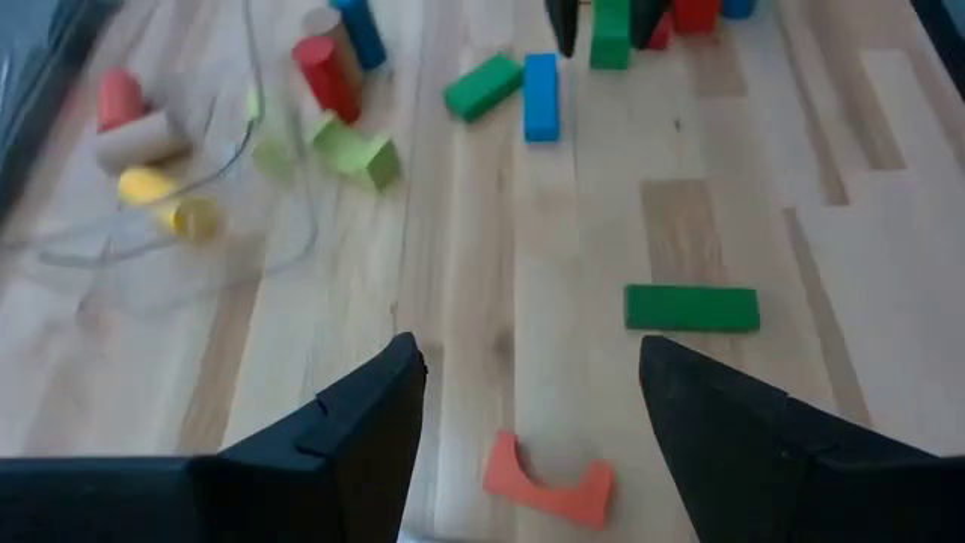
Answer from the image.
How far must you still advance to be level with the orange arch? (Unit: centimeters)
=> ~8.7 centimetres
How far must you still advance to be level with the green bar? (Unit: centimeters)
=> ~16.5 centimetres
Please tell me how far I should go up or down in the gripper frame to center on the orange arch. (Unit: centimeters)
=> 12.6 centimetres down
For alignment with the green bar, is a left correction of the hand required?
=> no
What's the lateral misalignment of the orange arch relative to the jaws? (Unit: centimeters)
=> 2.2 centimetres right
